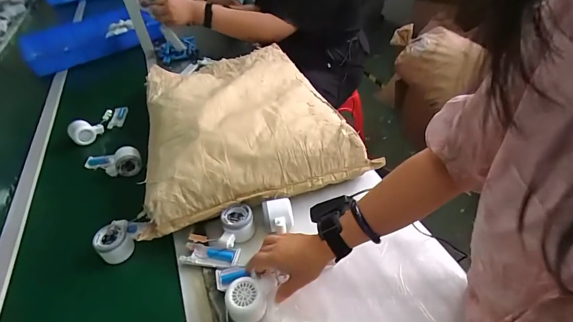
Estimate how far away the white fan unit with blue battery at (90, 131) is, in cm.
97.9
